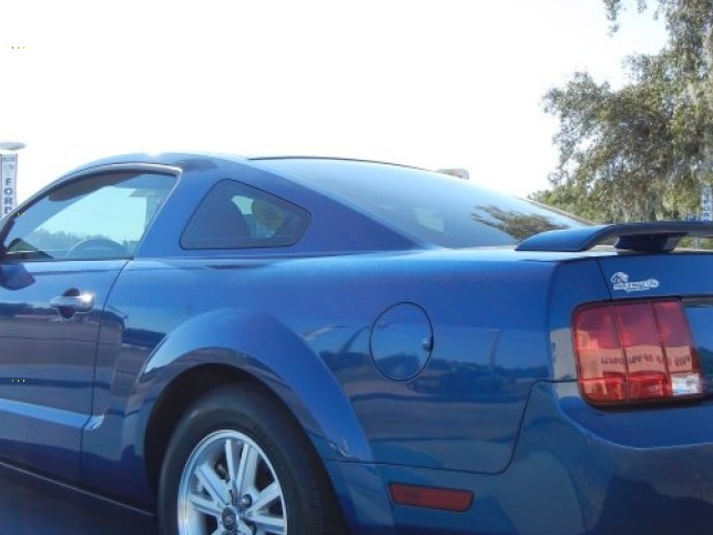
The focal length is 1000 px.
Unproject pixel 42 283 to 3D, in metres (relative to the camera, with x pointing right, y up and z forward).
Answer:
(-1.23, -0.06, 3.91)

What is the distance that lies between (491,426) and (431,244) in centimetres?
69

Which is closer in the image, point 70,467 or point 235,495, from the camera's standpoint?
point 235,495

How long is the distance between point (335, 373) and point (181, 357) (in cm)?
62

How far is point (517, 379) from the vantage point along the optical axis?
2489mm

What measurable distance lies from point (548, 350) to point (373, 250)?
28.9 inches

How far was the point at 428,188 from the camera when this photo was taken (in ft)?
12.5

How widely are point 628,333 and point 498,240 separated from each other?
84 cm

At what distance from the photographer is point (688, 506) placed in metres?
2.46

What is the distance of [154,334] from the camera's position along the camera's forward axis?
10.9ft

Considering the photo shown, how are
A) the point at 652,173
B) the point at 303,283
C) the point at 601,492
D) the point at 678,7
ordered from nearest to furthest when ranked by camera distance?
the point at 601,492 → the point at 303,283 → the point at 678,7 → the point at 652,173

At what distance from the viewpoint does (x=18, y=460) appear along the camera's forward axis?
393 cm

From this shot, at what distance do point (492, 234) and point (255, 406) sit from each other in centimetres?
99

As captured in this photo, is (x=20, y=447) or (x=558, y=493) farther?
(x=20, y=447)

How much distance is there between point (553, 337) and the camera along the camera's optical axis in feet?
8.11

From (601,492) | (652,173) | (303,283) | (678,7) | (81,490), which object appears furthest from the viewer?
(652,173)

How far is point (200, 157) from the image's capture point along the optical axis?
3.71 metres

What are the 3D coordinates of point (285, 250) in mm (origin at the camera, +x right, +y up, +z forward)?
(-228, 55, 3211)

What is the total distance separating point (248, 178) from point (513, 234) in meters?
0.94

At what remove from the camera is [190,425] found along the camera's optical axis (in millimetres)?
3166

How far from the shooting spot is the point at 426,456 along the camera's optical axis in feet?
8.55

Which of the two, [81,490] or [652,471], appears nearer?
[652,471]

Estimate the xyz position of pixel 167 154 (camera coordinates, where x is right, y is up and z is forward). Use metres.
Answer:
(-0.72, 0.43, 3.84)
